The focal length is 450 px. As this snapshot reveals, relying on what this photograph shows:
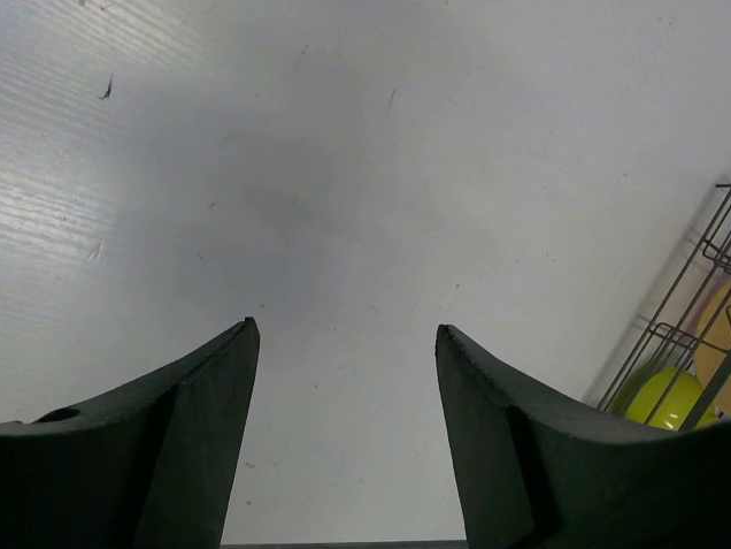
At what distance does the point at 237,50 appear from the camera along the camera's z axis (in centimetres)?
25.1

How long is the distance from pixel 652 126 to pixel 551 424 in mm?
439

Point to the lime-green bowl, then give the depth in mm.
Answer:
(674, 394), 496 mm

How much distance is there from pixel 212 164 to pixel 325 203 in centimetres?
7.7

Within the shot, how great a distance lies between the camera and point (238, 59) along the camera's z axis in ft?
0.828

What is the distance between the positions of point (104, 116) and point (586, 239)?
1.311 ft

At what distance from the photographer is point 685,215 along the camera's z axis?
47.4cm

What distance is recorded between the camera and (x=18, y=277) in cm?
24.6

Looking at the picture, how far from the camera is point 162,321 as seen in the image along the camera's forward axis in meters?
0.288

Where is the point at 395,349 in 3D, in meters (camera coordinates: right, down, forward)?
(0.025, 0.062, 0.371)

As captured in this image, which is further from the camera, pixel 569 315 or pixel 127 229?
pixel 569 315

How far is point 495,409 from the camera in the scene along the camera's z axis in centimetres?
8.3

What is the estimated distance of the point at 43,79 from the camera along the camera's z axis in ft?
0.724

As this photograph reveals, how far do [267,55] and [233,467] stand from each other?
22.5 cm

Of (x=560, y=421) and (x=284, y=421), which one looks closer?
(x=560, y=421)

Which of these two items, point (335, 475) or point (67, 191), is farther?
point (335, 475)

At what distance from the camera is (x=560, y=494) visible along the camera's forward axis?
5.9 centimetres

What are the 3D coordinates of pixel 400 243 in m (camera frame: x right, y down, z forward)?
(0.026, -0.023, 0.339)
